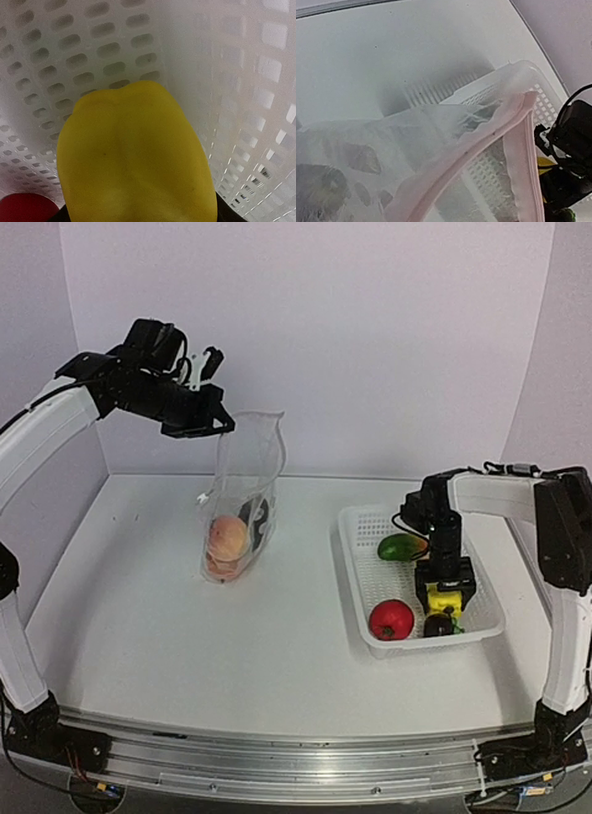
Comparing the surface at (485,214) with the surface at (525,5), the object at greater depth is the surface at (525,5).
Of the surface at (586,33) and the surface at (296,180), the lower depth value goes to the surface at (296,180).
In this photo, of the surface at (356,89) and the surface at (565,13), the one closer to the camera is the surface at (356,89).
The surface at (327,178) lies at roughly 416 mm from the camera.
